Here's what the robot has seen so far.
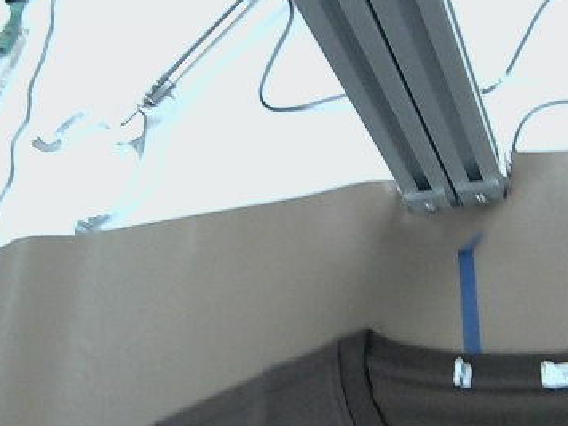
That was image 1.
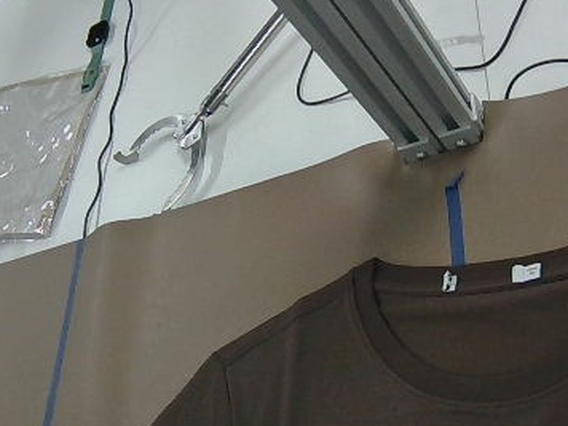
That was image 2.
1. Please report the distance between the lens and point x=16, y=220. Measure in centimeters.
103.1 centimeters.
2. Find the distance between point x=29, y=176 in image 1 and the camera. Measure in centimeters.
Point x=29, y=176 in image 1 sits about 81.8 centimeters away.
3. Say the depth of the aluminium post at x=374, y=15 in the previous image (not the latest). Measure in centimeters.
Approximately 32.6 centimeters.
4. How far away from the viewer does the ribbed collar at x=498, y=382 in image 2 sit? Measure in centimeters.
Somewhere near 46.3 centimeters.
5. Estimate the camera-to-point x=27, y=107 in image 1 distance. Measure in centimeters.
It's about 87.3 centimeters away.
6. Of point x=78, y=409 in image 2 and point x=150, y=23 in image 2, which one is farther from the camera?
Point x=150, y=23 in image 2 is the more distant one.
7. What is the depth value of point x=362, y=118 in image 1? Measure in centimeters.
39.2 centimeters, roughly.
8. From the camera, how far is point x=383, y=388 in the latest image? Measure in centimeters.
Its depth is about 50.7 centimeters.
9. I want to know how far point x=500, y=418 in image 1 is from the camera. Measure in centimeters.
Estimated at 40.6 centimeters.
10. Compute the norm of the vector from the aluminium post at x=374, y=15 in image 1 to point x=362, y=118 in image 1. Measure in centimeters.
Looks like 7.6 centimeters.
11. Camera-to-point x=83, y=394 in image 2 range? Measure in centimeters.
Its depth is about 66.6 centimeters.
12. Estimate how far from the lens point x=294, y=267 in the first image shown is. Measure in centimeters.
That's 50.5 centimeters.
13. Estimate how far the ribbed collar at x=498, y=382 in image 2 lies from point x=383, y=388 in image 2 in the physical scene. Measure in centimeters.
approx 8.1 centimeters
